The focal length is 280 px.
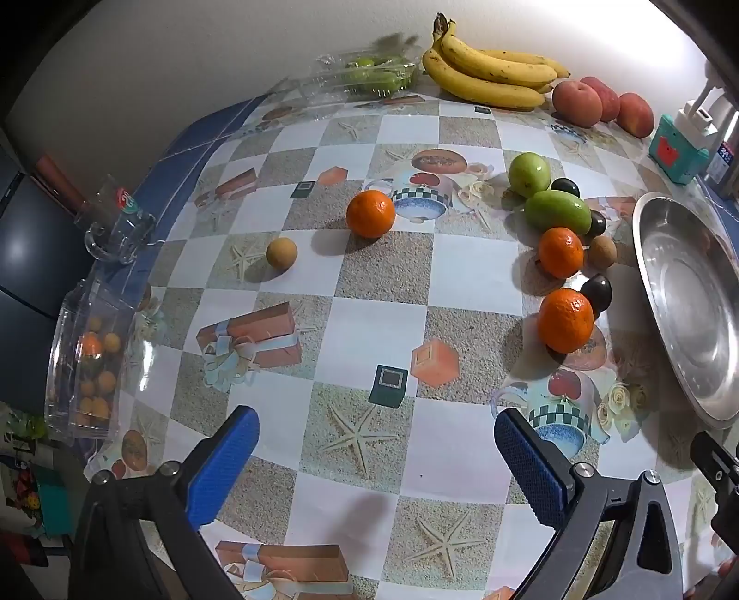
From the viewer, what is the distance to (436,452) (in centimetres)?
15.5

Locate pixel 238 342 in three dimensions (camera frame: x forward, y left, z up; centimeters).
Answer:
(20.5, 10.6, -1.3)

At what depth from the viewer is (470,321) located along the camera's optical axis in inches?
7.11

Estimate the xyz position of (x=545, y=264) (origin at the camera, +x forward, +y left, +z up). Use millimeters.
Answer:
(170, -120, 43)

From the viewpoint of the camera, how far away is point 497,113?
25.6 cm

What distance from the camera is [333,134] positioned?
27.8 centimetres

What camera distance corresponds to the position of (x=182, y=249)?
0.262 m

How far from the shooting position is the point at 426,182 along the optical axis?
229 mm

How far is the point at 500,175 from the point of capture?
22.1 cm

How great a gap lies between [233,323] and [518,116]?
39.8 centimetres

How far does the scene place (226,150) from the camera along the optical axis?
0.313 meters

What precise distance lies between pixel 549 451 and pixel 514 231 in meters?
0.180

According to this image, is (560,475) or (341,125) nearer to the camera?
(560,475)

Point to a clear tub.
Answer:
(80,364)

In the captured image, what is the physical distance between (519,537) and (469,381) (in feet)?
0.371

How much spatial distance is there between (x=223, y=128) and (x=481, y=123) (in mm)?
438

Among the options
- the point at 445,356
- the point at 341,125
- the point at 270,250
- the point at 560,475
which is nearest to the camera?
the point at 560,475

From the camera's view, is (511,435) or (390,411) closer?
(511,435)

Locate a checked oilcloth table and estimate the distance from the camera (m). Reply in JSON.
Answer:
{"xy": [383, 276], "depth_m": 0.203}
